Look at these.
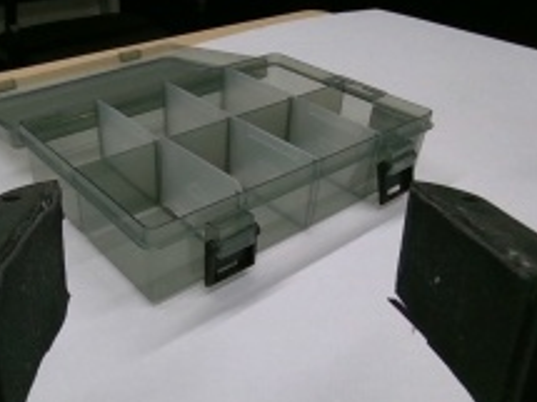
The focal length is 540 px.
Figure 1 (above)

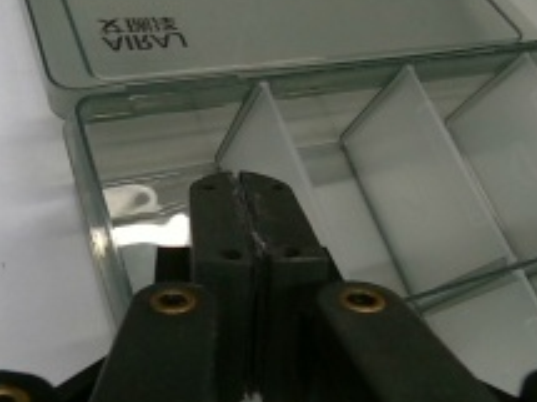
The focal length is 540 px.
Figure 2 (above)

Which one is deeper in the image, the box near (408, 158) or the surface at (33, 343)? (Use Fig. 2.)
box near (408, 158)

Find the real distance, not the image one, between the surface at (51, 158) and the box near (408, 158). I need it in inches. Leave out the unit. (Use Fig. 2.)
4.2

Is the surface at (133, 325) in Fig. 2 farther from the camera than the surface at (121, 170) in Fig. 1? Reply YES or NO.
NO

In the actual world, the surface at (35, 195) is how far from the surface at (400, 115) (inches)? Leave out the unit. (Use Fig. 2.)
4.3

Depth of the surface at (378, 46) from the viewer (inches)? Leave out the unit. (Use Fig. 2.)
8.3

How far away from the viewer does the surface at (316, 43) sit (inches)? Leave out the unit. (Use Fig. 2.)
7.9

